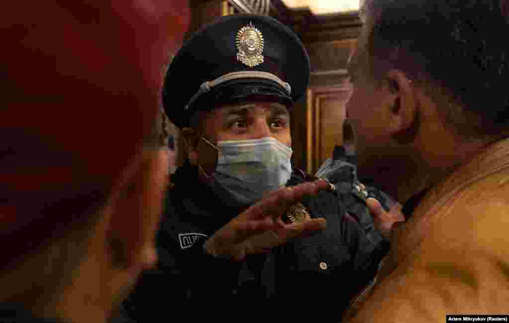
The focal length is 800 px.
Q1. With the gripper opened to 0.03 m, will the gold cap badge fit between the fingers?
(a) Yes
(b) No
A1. b

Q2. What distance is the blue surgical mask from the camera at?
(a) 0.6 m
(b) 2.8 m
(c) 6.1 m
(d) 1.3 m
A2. d

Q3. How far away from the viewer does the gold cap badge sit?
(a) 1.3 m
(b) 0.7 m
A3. a

